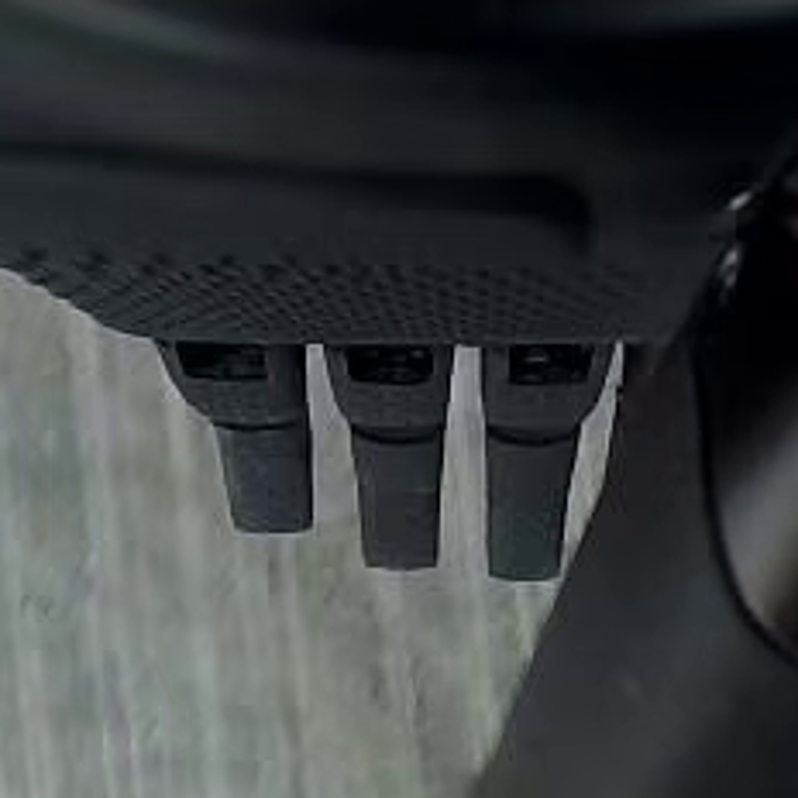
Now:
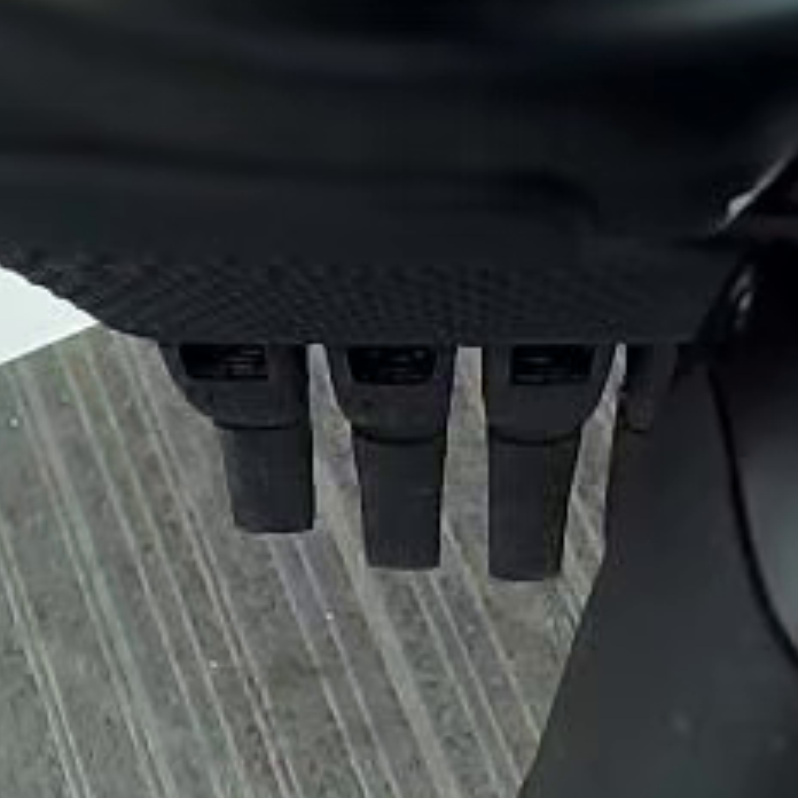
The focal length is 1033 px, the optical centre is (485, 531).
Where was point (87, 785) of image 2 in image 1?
hidden
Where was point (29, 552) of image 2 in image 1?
hidden
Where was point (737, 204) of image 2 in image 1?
on the gripper
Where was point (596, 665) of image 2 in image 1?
on the gripper
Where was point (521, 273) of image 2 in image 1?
on the gripper
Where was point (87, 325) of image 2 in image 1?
out of view
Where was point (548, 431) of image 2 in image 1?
on the gripper
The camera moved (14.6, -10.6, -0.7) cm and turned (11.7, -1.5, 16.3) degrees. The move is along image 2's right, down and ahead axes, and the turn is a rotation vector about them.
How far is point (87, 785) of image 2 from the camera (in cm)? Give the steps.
Match in image 1: hidden, so can't triangulate
Depth by eye ≈ 57.1 cm
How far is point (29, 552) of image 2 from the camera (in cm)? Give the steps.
Match in image 1: hidden, so can't triangulate
Depth by eye ≈ 59.9 cm
